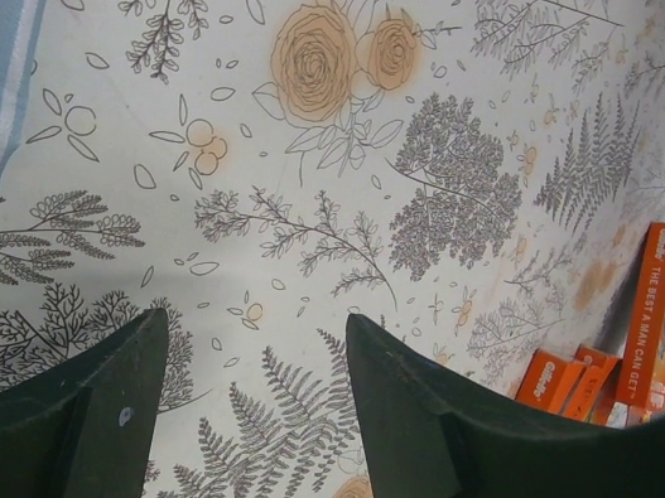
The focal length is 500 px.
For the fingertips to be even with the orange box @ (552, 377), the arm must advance 9.2 cm.
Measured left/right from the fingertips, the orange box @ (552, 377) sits 22.4 cm right.
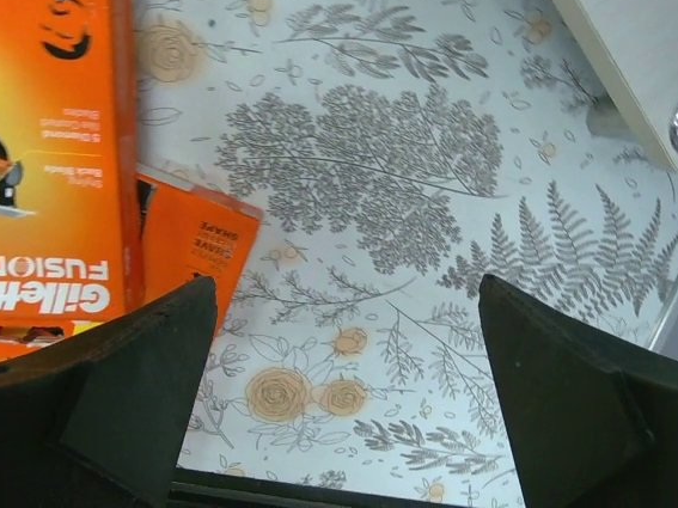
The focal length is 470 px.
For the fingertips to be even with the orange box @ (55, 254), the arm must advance 3.8 cm.
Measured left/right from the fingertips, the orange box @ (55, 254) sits 12.7 cm left.
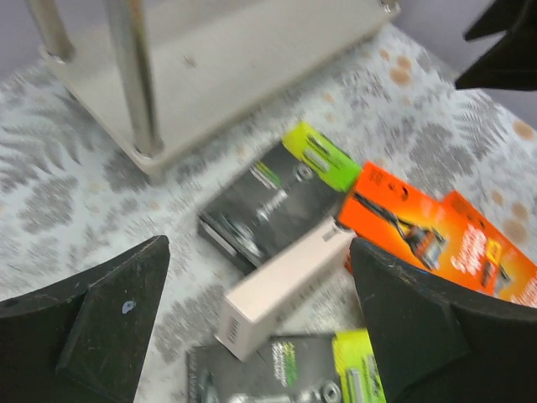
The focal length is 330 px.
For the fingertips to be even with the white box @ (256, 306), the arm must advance 2.1 cm.
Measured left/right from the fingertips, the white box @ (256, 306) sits 0.3 cm left.
